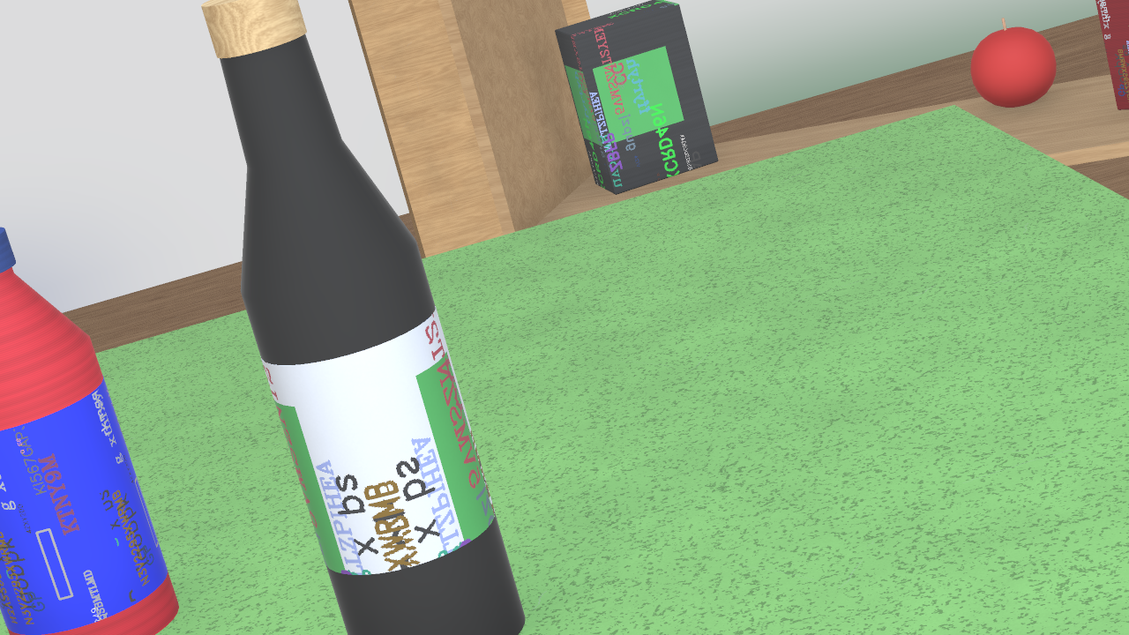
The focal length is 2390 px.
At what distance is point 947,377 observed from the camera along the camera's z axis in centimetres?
94.2

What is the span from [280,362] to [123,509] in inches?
5.92

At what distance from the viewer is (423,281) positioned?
0.78 meters

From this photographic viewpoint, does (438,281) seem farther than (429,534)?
Yes

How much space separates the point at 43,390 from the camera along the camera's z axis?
0.86 meters

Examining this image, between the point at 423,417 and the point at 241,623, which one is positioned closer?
the point at 423,417

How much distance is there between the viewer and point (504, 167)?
2.00 m

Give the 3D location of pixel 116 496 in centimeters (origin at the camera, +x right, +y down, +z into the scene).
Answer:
(-16.6, 6.7, 88.7)

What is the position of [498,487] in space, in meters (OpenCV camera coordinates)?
(-0.026, 0.068, 0.957)

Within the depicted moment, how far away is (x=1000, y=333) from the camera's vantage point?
3.199ft

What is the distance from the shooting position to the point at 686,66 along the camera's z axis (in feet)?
6.79

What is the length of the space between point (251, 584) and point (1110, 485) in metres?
0.33

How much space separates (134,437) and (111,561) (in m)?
0.28

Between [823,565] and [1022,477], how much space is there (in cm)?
8.2

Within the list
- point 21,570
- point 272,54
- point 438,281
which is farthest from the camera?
point 438,281

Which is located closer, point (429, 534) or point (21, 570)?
point (429, 534)

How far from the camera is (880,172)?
1276 mm

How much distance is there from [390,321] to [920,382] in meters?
0.27

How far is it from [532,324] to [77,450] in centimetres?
34.1

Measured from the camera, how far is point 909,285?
1.07 metres

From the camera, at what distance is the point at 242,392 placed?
1192mm

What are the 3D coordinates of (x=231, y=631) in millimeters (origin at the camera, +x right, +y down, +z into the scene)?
(-123, 116, 883)

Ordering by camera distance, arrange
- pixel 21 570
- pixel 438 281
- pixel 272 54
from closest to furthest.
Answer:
1. pixel 272 54
2. pixel 21 570
3. pixel 438 281
